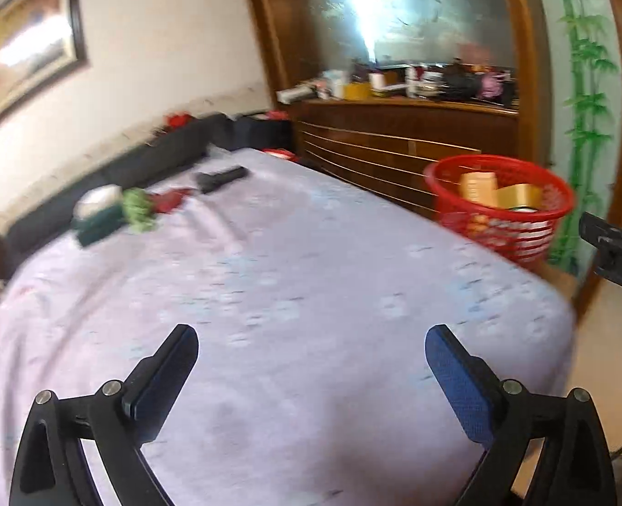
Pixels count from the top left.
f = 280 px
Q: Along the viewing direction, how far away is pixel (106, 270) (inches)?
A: Somewhere near 14.9in.
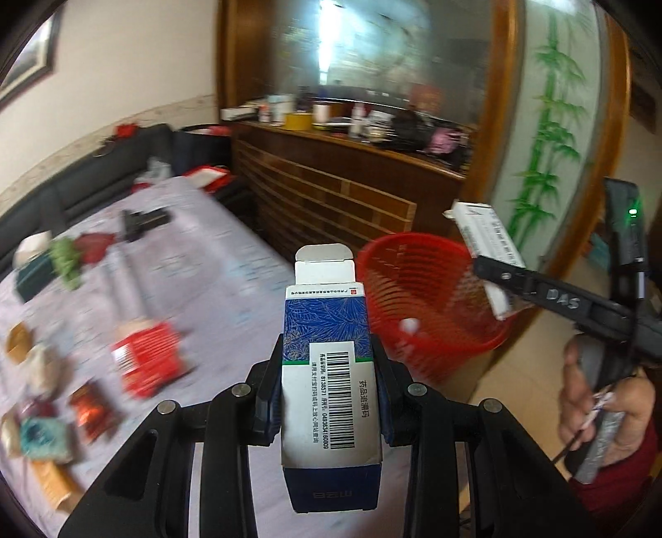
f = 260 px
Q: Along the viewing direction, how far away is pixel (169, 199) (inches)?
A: Somewhere near 19.6in.
